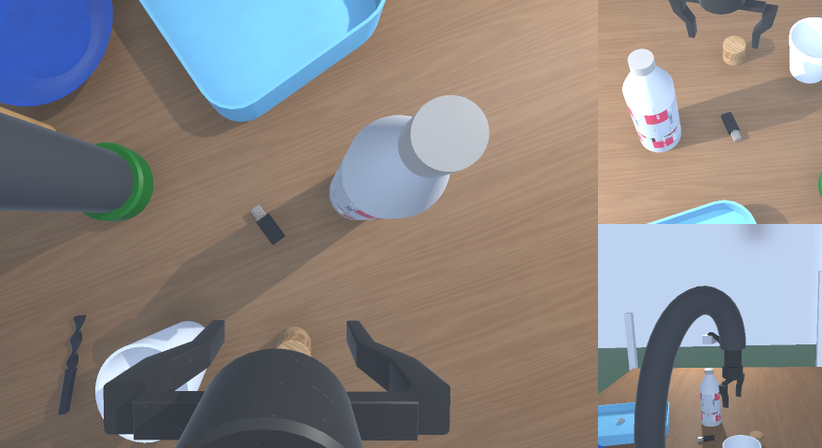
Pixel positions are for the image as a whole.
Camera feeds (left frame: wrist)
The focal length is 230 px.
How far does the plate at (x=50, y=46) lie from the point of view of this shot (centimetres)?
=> around 28.2 centimetres
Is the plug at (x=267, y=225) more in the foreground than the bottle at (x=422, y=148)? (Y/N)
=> N
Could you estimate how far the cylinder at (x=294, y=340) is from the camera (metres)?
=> around 0.242 metres
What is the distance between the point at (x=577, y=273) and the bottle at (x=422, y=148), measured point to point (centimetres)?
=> around 32.2 centimetres
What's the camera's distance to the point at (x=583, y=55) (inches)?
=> around 10.1 inches
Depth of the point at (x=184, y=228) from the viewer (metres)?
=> around 0.280 metres
